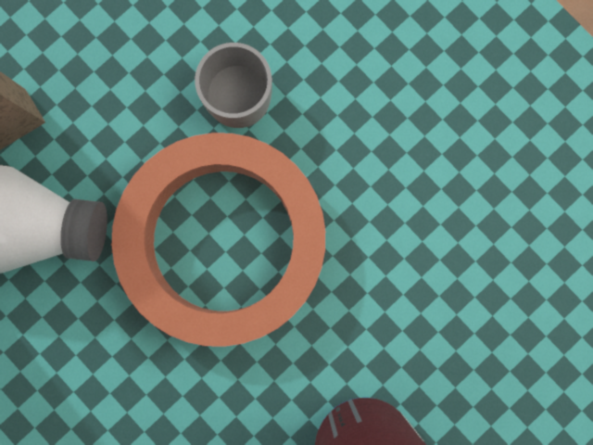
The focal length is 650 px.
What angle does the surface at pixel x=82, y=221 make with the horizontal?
about 15 degrees
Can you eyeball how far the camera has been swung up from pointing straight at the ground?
about 5 degrees
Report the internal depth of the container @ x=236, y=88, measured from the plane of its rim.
about 3 centimetres
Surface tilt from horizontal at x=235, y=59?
about 86 degrees
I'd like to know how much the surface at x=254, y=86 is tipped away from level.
about 0 degrees
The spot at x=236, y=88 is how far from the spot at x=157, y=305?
about 12 centimetres
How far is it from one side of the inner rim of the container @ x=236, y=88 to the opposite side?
about 3 centimetres
